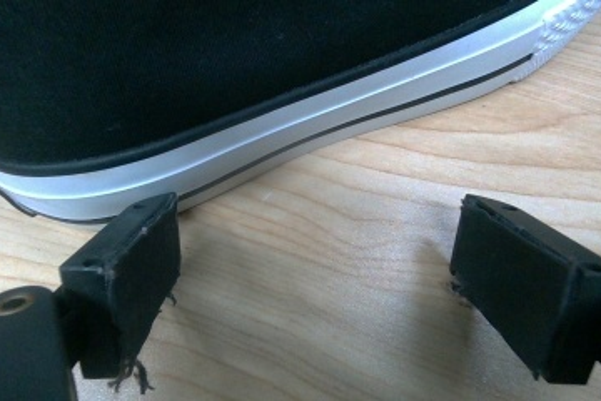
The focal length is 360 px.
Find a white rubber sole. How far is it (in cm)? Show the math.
Location: (494, 55)
Endpoints: (9, 198), (554, 53)
Span in pixels = √((554 - 9)² + (198 - 53)²) = 564 px
Real span ≈ 17.2 cm
Depth = focal length × real span / span in pixels = 360 × 17.2 / 564 = 11.0 cm
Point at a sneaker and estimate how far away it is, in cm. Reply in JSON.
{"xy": [107, 104], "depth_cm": 7.4}
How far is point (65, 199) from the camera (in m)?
0.086
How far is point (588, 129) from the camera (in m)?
0.124
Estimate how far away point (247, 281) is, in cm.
10.0
